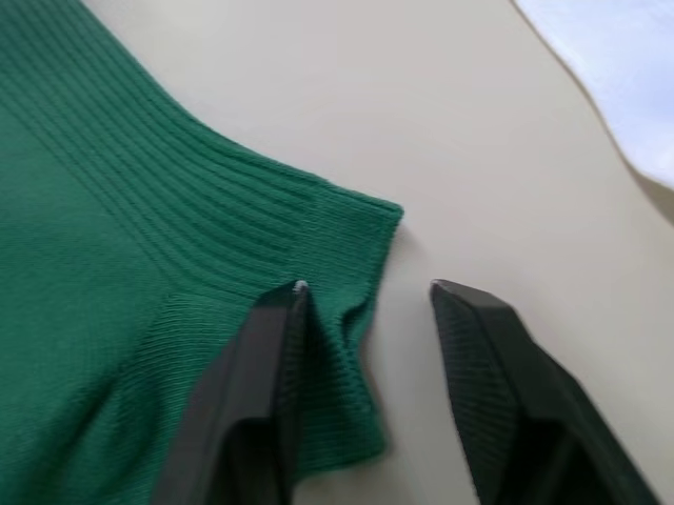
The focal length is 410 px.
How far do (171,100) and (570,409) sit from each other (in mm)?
113

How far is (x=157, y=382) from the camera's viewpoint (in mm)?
85

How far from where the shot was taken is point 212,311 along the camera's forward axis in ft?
0.306

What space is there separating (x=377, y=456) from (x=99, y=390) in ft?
0.188

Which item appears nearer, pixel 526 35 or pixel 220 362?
pixel 220 362

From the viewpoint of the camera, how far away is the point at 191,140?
4.17 inches

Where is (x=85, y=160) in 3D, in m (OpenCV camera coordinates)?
(-0.066, -0.023, 0.106)

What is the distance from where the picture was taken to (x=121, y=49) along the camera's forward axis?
0.115 meters

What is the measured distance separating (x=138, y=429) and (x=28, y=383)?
0.078 ft

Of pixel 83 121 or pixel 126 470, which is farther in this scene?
pixel 83 121

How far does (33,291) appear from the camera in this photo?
9.2 cm

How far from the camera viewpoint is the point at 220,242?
0.099 meters

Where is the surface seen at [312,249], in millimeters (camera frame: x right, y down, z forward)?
(-6, 0, 98)

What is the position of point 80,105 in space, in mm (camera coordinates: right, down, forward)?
(-70, -39, 110)

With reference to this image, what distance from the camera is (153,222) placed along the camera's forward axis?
0.100 m

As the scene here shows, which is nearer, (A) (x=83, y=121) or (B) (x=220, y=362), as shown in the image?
(B) (x=220, y=362)

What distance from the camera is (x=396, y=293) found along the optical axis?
0.335 ft

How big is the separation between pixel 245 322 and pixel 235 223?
0.034 meters

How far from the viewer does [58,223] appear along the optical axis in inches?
3.89

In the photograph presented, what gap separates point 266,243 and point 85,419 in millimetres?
51

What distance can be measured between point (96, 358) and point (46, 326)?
0.015 metres
